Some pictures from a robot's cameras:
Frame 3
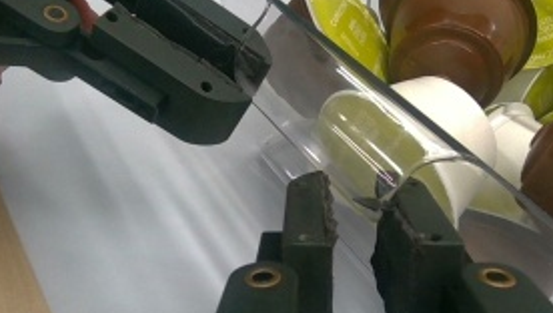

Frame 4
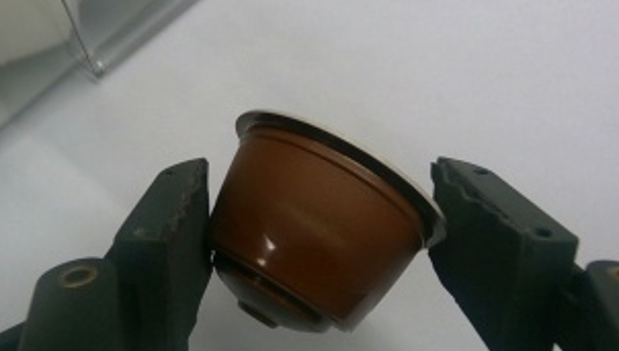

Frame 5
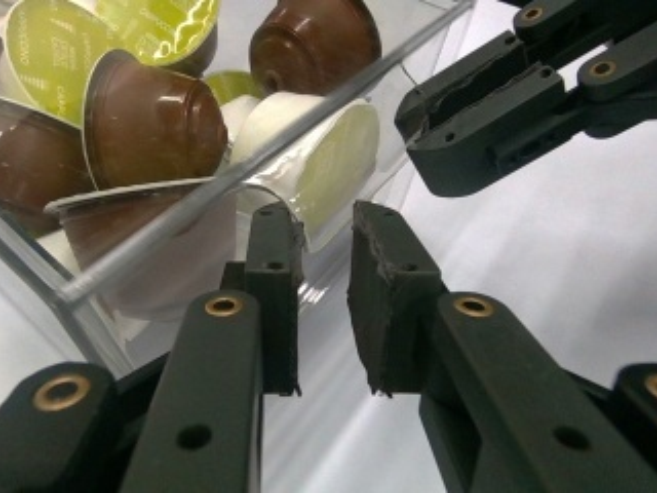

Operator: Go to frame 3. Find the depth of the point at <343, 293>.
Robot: 172 mm
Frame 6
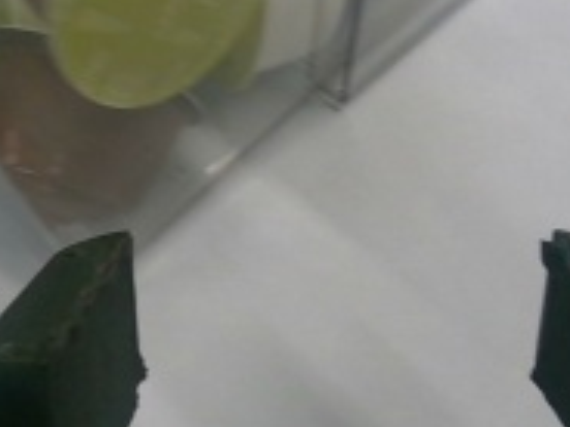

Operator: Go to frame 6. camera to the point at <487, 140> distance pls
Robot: 195 mm
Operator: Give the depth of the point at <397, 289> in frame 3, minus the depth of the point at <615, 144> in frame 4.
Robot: -128 mm
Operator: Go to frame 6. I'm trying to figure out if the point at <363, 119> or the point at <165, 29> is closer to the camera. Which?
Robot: The point at <165, 29>
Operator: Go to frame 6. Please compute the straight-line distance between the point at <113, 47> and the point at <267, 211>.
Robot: 75 mm
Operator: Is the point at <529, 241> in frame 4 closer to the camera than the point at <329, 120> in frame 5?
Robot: Yep
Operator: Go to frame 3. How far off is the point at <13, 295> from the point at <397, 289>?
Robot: 177 mm
